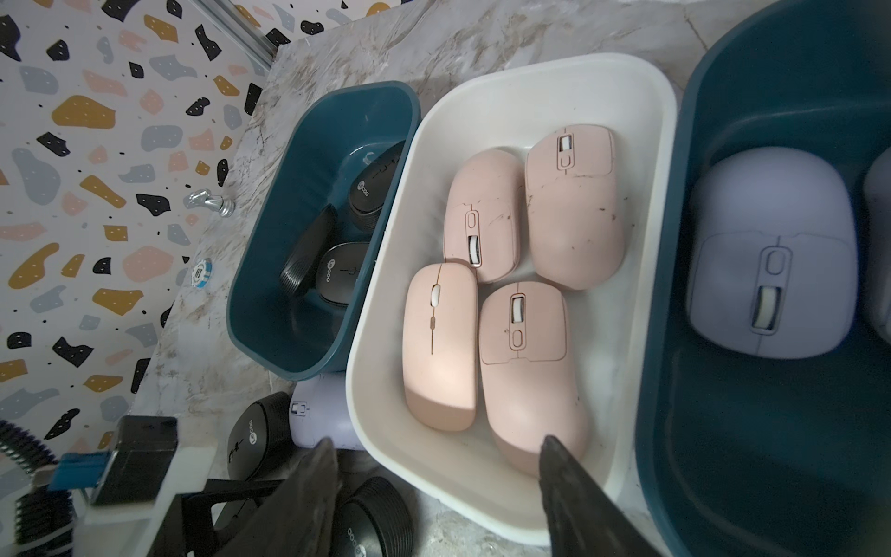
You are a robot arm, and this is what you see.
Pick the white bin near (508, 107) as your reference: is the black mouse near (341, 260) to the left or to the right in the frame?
left
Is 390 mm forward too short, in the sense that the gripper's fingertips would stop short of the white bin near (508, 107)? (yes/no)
no
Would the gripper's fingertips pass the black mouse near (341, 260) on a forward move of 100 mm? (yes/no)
no
